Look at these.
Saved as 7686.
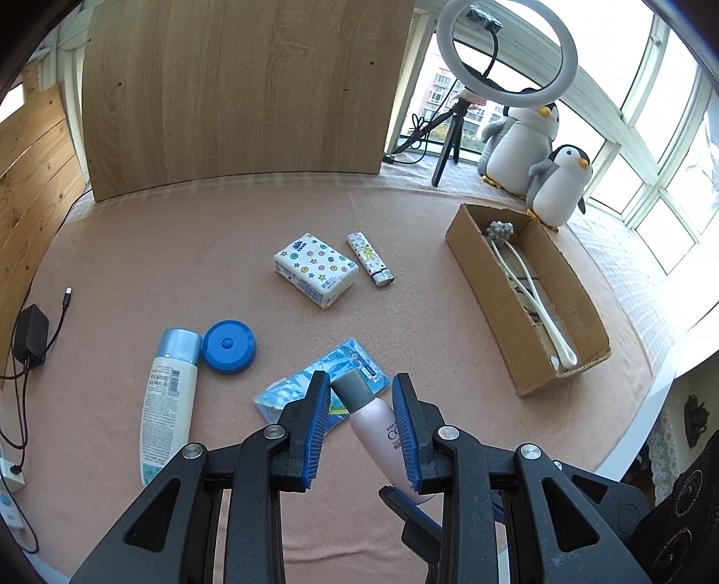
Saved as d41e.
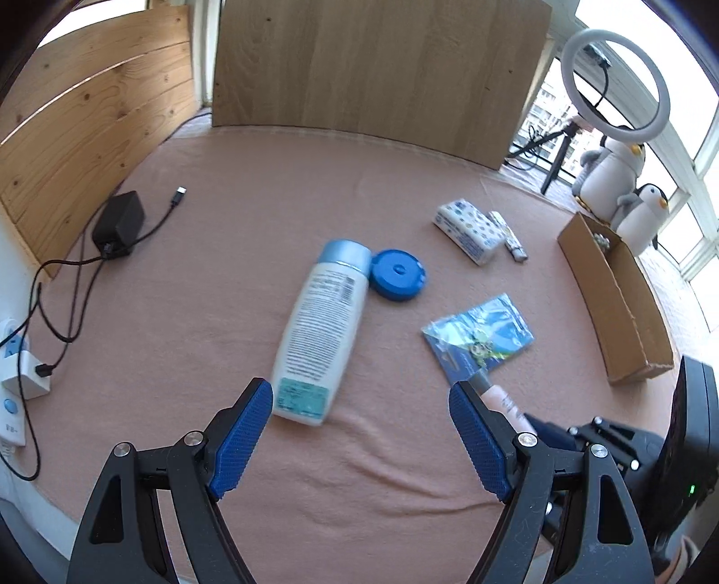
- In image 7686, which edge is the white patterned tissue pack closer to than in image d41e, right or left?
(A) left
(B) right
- A
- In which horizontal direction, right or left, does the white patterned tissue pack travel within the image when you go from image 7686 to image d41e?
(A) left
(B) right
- B
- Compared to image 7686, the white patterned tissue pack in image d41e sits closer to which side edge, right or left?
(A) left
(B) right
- B
